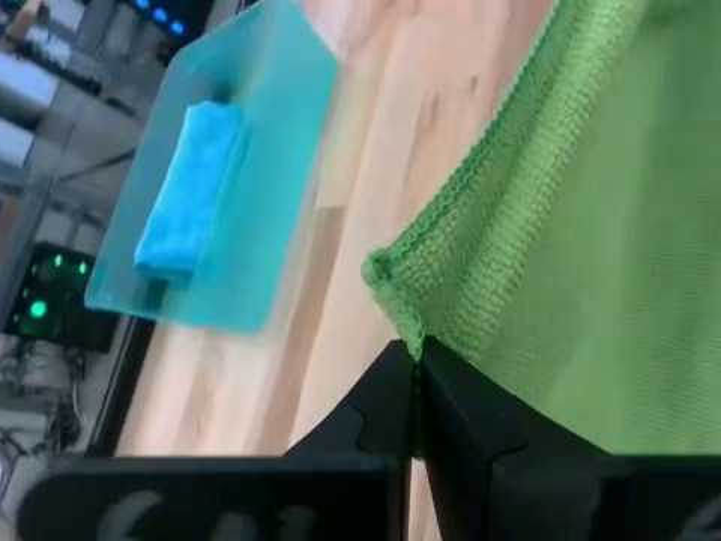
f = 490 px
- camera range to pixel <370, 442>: 0.061 m
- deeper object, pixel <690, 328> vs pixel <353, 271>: pixel <353, 271>
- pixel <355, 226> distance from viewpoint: 0.324 m
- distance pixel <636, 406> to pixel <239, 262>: 0.248 m
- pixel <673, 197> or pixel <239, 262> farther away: pixel <239, 262>
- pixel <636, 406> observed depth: 0.172 m
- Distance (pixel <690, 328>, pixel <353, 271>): 0.187 m
